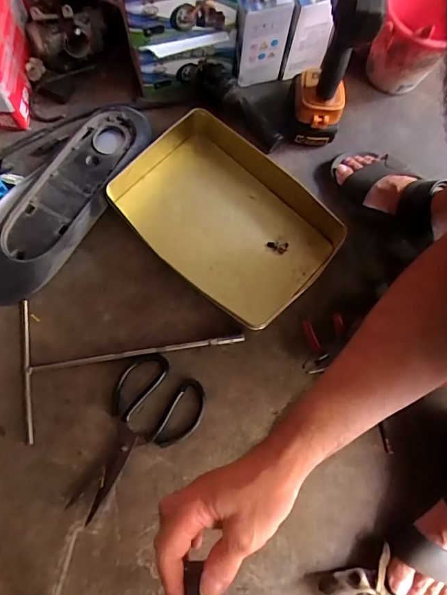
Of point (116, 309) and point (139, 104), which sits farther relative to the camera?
point (139, 104)

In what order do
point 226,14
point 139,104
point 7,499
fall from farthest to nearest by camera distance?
point 139,104
point 226,14
point 7,499

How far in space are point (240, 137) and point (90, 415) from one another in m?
0.46

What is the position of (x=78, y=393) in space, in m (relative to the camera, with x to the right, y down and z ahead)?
(-0.199, 0.131, 0.556)

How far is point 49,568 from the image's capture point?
1.639 feet

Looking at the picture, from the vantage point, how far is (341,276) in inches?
25.08

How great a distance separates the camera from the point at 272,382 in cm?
57.2

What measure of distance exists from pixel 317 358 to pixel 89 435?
12.76 inches

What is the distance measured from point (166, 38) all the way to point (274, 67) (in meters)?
0.20

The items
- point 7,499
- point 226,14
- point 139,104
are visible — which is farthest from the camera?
point 139,104

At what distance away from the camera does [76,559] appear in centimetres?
50.5

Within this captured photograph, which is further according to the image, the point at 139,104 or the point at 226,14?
the point at 139,104

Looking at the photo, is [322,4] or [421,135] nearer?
[322,4]

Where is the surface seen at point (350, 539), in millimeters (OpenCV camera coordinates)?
(162, 310, 530)

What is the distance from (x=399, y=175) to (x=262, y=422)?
1.388ft

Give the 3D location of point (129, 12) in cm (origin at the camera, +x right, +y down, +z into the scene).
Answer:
(-12.3, -37.4, 52.5)

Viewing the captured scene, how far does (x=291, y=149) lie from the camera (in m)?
0.67

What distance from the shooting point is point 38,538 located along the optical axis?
50.7 centimetres

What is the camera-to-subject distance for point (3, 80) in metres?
0.58

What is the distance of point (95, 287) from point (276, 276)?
27.0 cm

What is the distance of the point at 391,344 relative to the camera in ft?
1.05

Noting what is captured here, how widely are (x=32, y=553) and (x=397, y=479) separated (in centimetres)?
47.9

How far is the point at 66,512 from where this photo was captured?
0.52 m
